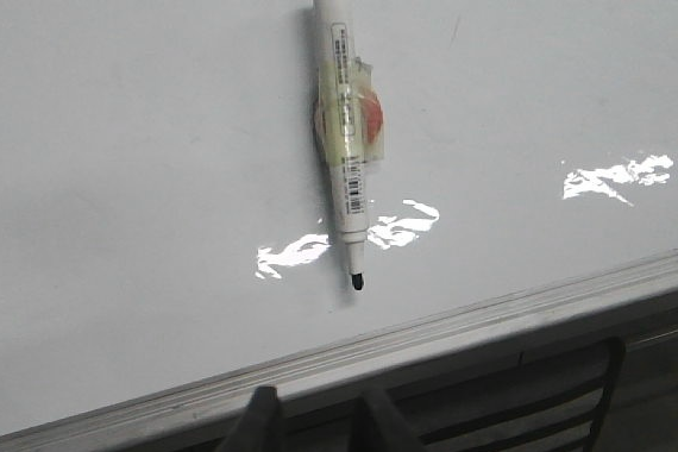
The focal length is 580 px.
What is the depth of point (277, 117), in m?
0.259
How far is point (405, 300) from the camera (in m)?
0.275
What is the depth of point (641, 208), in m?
0.291
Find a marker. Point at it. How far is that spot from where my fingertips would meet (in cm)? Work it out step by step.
Where the fingertips would meet: at (315, 428), depth ≈ 11.6 cm
Marker: at (341, 113), depth ≈ 23.7 cm
Forward = object depth − fingertip depth = 23.7 − 11.6 = 12.1 cm
Right of the fingertips ≈ 1.0 cm
Down from the fingertips ≈ -9.3 cm
Straight-line distance = √(forward² + right² + down²) = √(12.1² + 1.0² + (-9.3)²) = 15.3 cm
